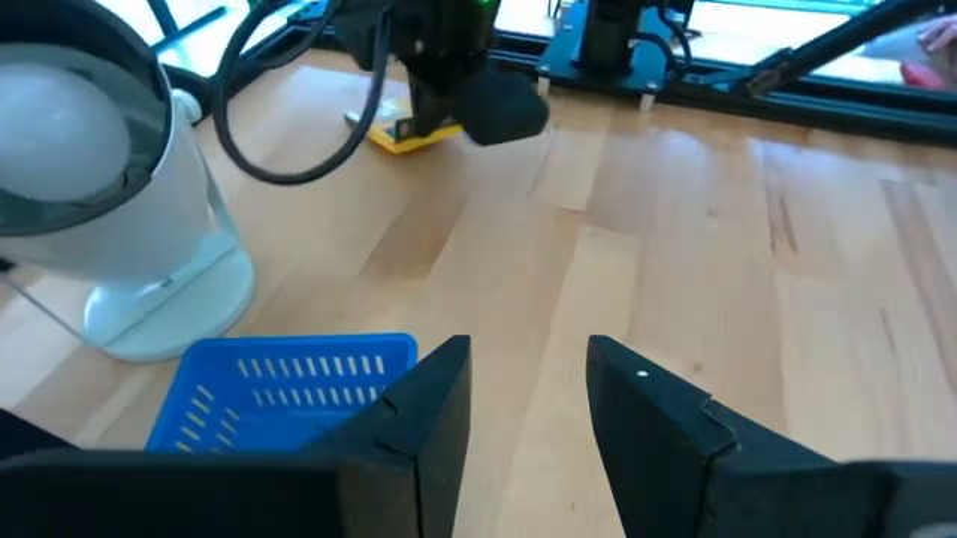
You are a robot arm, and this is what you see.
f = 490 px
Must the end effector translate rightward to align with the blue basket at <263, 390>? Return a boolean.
false

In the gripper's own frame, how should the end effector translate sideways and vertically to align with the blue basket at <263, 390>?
12.9 cm left, 9.3 cm down

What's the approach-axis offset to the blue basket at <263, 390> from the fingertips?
12.6 cm

